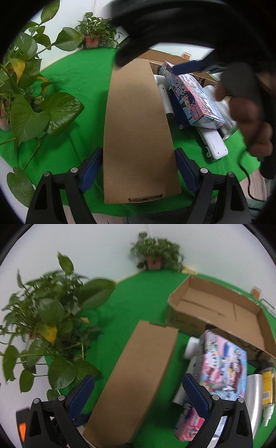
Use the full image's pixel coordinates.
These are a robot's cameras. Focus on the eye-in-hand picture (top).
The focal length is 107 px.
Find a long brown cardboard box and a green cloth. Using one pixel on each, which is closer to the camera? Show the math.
Long brown cardboard box: at (139, 120), depth: about 11.7 cm
Green cloth: at (82, 82), depth: about 25.3 cm
Compare the depths: 11.7 < 25.3
Closer: long brown cardboard box
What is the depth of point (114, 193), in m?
0.074
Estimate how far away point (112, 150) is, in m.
0.096
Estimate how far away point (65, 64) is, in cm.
38.4
